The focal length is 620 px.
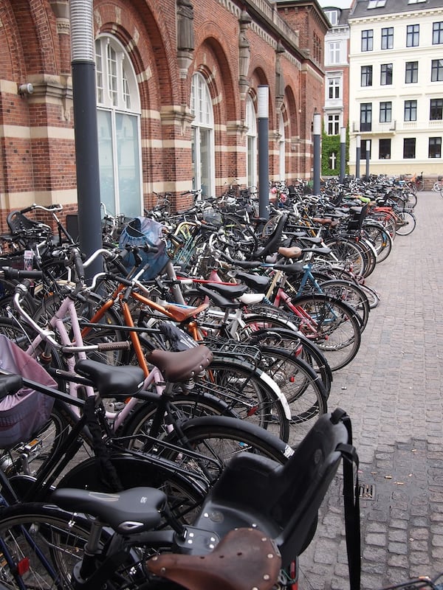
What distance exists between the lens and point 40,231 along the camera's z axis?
7629 millimetres

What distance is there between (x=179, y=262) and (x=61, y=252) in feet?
5.67

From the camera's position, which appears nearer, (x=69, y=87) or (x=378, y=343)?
(x=378, y=343)

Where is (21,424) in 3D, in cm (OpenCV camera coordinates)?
(-79, 51, 247)

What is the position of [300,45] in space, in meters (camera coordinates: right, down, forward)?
(3.90, -12.39, 30.98)

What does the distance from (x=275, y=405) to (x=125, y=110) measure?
10435 millimetres

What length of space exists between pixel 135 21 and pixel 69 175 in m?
4.42

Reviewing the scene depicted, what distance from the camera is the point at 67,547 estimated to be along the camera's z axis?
2.20 metres

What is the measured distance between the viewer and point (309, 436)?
1.96m

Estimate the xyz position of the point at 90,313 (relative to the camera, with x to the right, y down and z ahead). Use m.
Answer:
(-1.02, 0.14, 4.87)

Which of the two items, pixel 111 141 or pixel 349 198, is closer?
pixel 111 141

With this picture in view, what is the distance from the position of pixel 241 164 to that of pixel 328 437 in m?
18.4

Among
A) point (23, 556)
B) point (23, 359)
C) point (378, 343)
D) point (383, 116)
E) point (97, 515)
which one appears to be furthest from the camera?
point (383, 116)

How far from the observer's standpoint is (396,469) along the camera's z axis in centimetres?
393

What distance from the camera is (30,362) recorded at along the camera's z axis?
9.08 ft

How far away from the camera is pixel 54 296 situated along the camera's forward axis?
5.22 meters

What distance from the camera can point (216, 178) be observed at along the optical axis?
19.0 meters

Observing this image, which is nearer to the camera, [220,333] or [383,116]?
[220,333]

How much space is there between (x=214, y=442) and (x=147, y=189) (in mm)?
11763

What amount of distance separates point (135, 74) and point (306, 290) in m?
8.76

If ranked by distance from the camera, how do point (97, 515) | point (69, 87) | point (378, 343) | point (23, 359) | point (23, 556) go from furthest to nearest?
1. point (69, 87)
2. point (378, 343)
3. point (23, 359)
4. point (23, 556)
5. point (97, 515)

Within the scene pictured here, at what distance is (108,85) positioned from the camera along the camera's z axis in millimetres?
12328

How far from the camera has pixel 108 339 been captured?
4.78m
